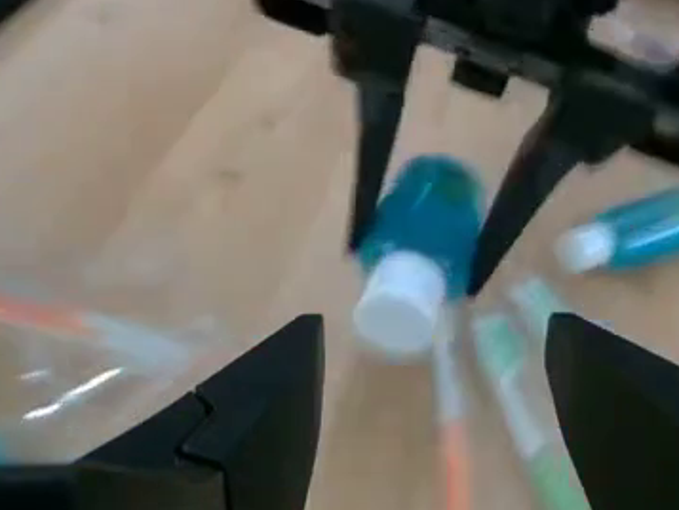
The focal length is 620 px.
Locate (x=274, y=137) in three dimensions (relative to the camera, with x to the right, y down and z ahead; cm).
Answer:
(-3.8, -7.0, 36.9)

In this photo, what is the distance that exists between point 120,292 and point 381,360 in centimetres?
13.1

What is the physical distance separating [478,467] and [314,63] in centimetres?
27.1

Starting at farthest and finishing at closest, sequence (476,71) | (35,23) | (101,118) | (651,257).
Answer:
(35,23) → (101,118) → (651,257) → (476,71)

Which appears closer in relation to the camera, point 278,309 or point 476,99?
point 278,309

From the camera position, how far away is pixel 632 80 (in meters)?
0.190

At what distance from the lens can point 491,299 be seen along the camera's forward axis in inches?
12.28

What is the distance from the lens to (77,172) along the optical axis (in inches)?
13.72

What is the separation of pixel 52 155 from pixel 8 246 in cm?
6.2

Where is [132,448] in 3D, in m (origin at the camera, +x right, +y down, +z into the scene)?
(-0.021, 0.019, 0.064)

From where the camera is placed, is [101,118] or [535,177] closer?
[535,177]

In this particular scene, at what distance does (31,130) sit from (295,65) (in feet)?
0.538

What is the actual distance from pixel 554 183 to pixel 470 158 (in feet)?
0.590

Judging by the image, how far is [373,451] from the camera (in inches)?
10.58

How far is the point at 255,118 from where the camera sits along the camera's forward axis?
0.377 metres

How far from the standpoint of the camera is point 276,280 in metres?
0.315

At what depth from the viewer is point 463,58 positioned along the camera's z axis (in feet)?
0.681

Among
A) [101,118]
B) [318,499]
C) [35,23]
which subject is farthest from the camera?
[35,23]

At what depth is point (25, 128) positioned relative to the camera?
36.5 cm

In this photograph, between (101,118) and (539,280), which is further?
(101,118)

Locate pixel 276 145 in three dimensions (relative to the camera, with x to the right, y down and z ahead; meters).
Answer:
(-0.036, -0.065, 0.365)

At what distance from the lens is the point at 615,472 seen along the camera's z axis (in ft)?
0.268

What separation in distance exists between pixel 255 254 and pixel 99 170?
105 millimetres
